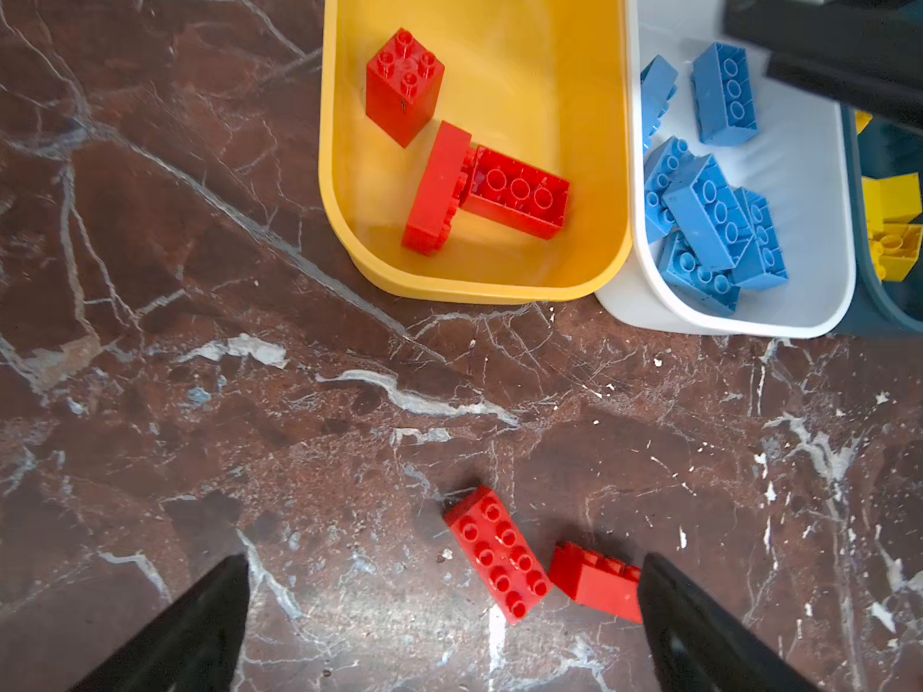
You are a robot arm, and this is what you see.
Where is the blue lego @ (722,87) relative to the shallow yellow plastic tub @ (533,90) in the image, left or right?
right
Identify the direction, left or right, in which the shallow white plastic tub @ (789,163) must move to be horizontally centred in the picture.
left
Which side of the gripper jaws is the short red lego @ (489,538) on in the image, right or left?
right
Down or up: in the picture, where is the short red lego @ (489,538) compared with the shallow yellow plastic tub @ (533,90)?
down
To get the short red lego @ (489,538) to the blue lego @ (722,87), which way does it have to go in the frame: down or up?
up
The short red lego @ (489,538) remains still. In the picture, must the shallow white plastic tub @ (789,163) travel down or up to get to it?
down
